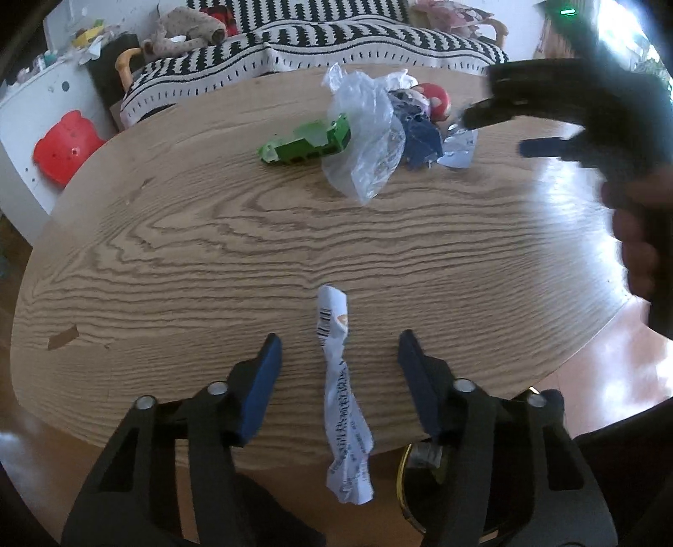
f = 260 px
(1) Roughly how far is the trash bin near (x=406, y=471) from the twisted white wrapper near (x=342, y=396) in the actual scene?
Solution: about 226 millimeters
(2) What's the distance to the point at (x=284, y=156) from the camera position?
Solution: about 189 millimeters
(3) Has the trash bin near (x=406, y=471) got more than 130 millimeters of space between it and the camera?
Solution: yes
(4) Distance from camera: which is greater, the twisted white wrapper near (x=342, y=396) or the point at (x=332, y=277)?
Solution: the point at (x=332, y=277)
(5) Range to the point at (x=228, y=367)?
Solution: about 121 millimeters
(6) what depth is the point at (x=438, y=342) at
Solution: about 125 millimeters
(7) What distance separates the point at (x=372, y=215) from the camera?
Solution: about 169 millimeters
